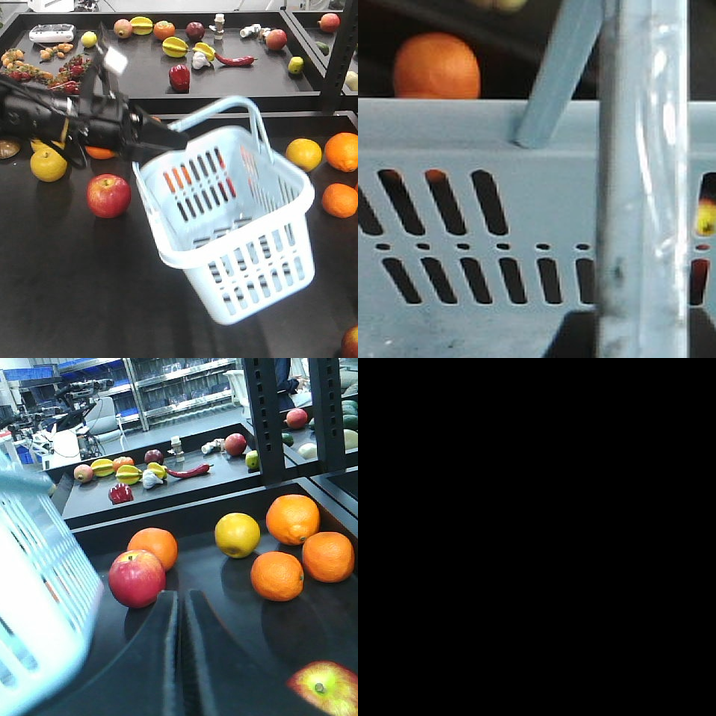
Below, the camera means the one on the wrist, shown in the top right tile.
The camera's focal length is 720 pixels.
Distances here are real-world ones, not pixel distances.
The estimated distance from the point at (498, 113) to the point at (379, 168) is 5.2cm.
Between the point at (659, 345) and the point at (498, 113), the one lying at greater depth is the point at (498, 113).
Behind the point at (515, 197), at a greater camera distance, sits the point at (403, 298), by 7.8cm.
